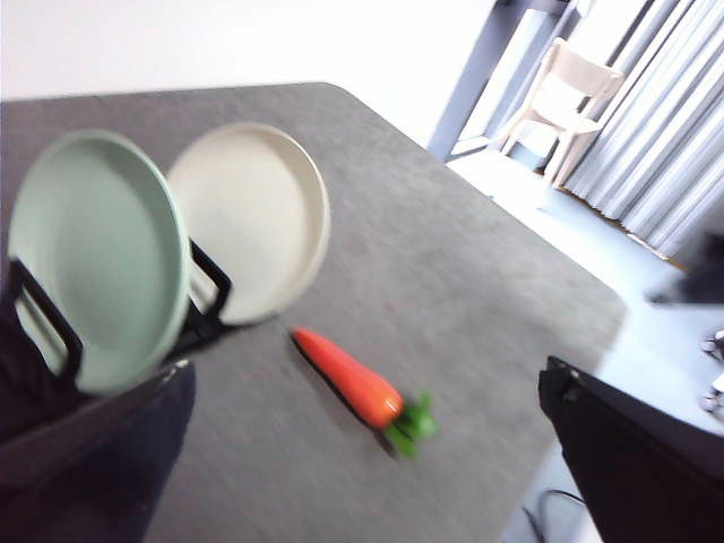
### what depth is the surface at 214,88 at
Measure in m.
0.911 m

### Estimate, in the real 3D scene, the distance from the surface at 479,411 to the surface at 661,488. Measure in m.
0.512 m

### Estimate the distance that separates the surface at 410,406 and the surface at 214,88. Measure in m.
0.688 m

### From the camera's point of view, how much farther is the surface at 479,411 than the surface at 53,415 (m)?
0.182 m

